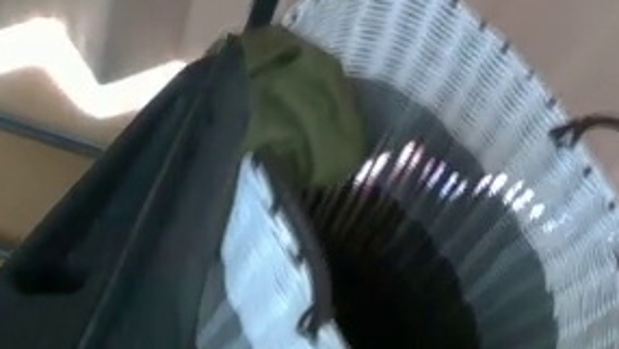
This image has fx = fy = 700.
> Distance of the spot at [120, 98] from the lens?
Roughly 0.984 meters.
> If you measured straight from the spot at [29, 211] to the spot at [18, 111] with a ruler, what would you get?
~0.131 meters
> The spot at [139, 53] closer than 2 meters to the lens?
yep
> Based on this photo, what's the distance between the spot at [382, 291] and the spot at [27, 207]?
Just about 0.423 meters.
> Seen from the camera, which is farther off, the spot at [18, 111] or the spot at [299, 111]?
Looks like the spot at [18, 111].
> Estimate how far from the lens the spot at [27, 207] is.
Looks like 0.894 meters.
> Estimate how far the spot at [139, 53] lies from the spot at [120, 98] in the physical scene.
They're about 0.078 meters apart.
